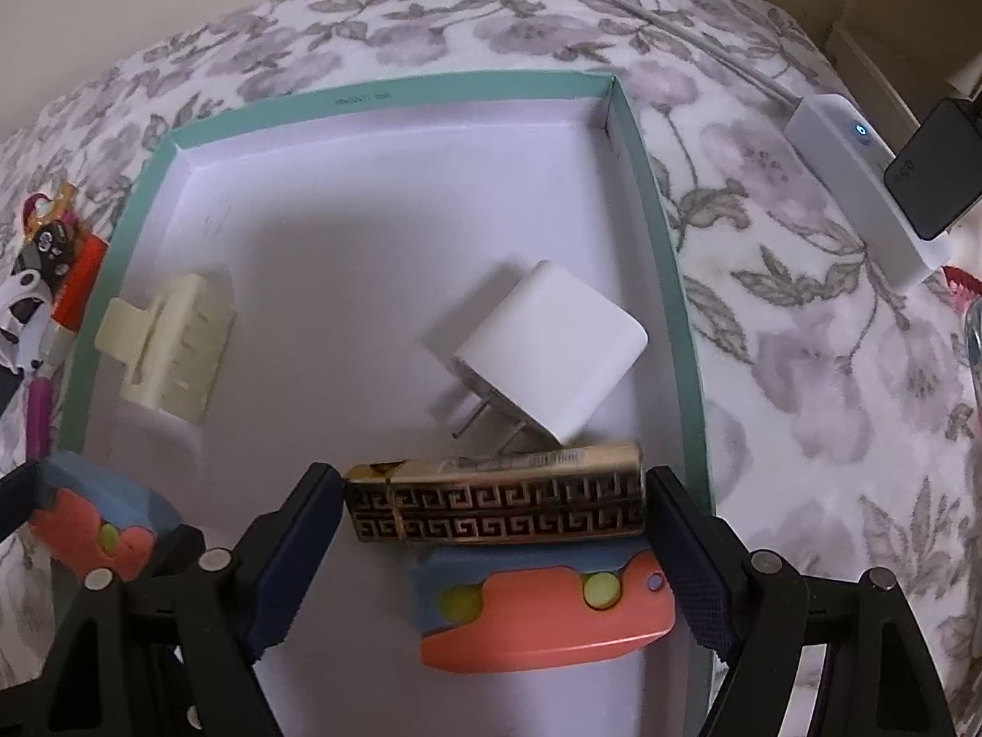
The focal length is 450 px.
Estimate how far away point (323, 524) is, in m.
0.10
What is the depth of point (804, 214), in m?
0.17
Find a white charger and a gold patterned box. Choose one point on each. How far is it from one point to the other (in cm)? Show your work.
White charger: at (551, 350), depth ≈ 12.3 cm
Gold patterned box: at (499, 503), depth ≈ 10.7 cm
Difference across the image ≈ 4.1 cm
Depth difference = 12.3 - 10.7 = 1.6 cm
Straight-line distance = √(difference across the image² + depth difference²) = √(4.1² + 1.6²) = 4.4 cm
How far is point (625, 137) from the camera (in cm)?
16.6
